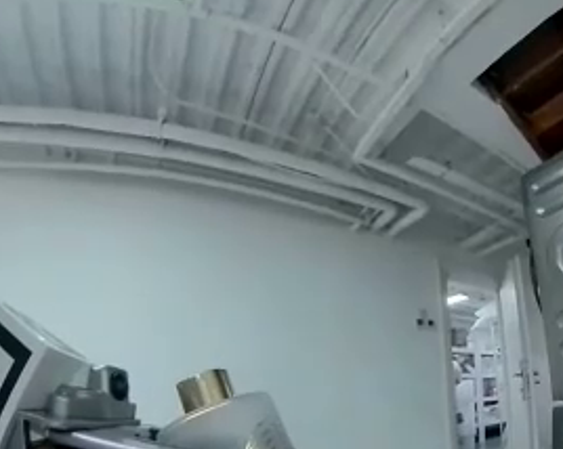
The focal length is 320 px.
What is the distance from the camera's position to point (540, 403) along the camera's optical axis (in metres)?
1.881

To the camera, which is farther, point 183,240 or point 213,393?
point 183,240

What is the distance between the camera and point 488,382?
3.763 m

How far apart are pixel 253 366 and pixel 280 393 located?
0.231m

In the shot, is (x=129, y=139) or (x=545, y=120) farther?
(x=129, y=139)

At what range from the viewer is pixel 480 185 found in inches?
75.34

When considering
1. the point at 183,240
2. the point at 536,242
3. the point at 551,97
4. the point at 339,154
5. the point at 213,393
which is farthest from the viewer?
the point at 339,154

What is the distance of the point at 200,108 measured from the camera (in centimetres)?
210.1

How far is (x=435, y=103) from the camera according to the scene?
155.2 centimetres

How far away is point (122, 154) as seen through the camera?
212.6 centimetres

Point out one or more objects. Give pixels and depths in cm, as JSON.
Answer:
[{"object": "bottle", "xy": [232, 424], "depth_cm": 12.8}]

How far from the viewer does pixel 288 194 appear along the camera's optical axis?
231.0 centimetres

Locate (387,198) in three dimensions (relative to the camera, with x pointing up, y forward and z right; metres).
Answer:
(0.207, 2.197, 0.719)

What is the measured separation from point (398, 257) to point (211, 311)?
1455 mm

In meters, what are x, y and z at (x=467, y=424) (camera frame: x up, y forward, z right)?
(-2.818, 3.350, 2.553)

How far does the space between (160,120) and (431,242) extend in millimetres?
2181

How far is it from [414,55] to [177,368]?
6.858ft

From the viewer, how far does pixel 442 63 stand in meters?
1.356
